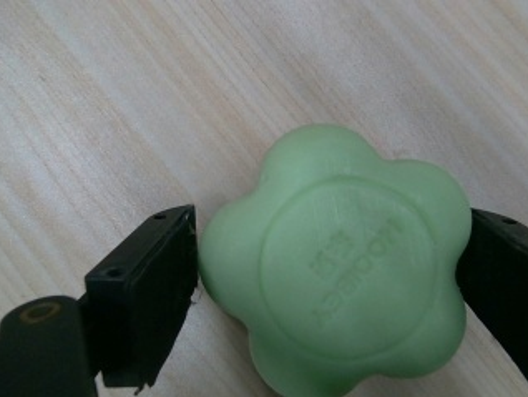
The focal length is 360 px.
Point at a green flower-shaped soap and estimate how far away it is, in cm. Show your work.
Pixel: (329, 251)
Opposite edges: (201, 254), (454, 270)
Size in the image = √((454 − 201)² + (270 − 254)²) = 254 px
Actual size ≈ 5.6 cm
Depth = focal length × actual size ÷ size in the image = 360 × 5.6 ÷ 254 = 7.9 cm
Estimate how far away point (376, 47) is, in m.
0.115
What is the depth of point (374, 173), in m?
0.080
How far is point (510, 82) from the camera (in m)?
0.117
